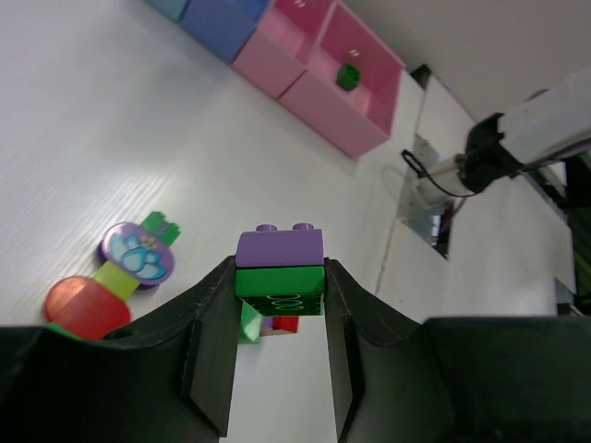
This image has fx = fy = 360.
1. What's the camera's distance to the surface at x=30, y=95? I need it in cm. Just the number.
32.0
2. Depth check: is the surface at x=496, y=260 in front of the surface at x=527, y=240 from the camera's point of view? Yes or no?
Yes.
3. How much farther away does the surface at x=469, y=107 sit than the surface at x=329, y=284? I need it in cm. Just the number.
69.1
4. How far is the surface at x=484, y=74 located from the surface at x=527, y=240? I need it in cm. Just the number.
37.8
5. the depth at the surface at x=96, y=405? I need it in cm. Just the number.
4.7
